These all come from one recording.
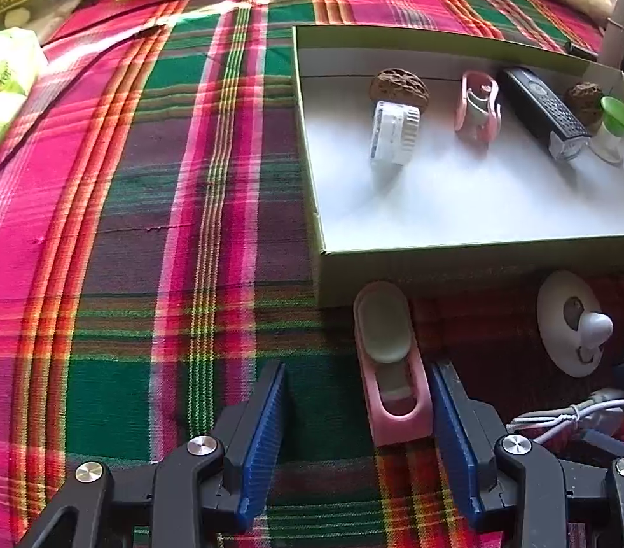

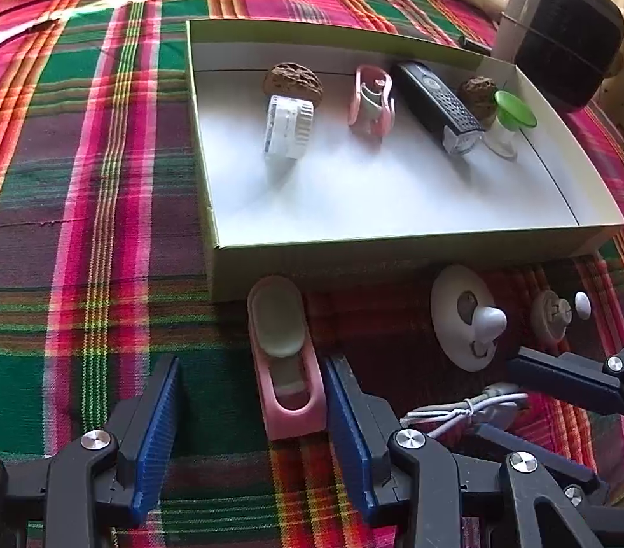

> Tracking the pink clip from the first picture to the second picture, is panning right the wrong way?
Yes
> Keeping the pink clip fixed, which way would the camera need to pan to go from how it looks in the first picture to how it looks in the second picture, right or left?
Right
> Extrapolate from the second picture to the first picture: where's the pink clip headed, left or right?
Right
